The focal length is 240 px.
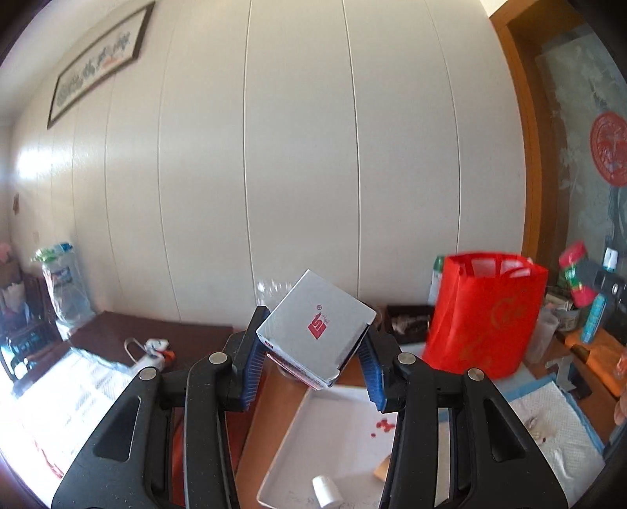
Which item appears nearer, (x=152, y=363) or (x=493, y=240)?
(x=152, y=363)

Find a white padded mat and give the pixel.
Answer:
(549,426)

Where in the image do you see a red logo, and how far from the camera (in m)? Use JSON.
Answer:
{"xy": [317, 327], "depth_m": 0.084}

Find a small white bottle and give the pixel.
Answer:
[326, 489]

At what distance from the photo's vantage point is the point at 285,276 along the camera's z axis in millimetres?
877

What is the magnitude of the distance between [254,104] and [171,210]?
0.518 m

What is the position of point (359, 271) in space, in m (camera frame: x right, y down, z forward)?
(0.174, 0.055, 0.854)

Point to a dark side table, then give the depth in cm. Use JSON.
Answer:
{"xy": [129, 333], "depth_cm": 79.8}

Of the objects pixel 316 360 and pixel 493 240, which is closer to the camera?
pixel 316 360

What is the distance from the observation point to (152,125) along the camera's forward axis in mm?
750

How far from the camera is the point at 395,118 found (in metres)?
0.702

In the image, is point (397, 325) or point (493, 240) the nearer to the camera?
point (397, 325)

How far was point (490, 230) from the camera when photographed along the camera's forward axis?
0.771 meters

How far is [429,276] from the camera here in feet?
2.754

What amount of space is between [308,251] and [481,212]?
0.694 m

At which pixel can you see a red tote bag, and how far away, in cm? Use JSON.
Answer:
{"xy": [484, 313], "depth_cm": 37.2}

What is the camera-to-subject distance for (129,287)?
956 mm

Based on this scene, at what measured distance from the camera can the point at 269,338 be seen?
0.080 meters

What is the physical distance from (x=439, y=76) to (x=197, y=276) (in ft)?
4.111

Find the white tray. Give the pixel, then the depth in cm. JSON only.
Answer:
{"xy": [333, 435], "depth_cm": 37.6}

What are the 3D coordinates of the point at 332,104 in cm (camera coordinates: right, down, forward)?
(7.6, -51.9, 70.7)

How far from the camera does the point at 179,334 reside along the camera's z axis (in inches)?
32.93

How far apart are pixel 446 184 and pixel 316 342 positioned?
874 millimetres
